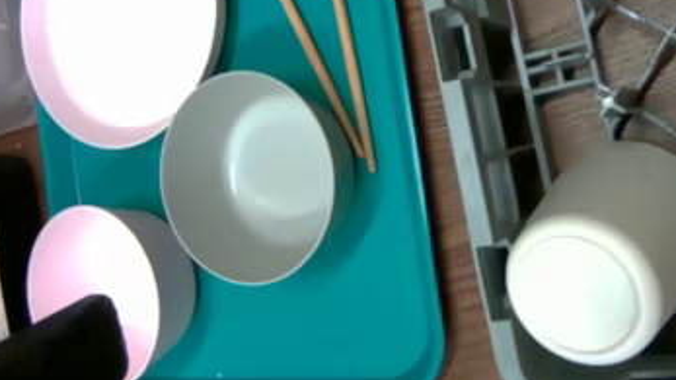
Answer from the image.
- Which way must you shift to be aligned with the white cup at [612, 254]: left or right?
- right
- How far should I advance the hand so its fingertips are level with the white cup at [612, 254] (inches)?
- About 4 in.
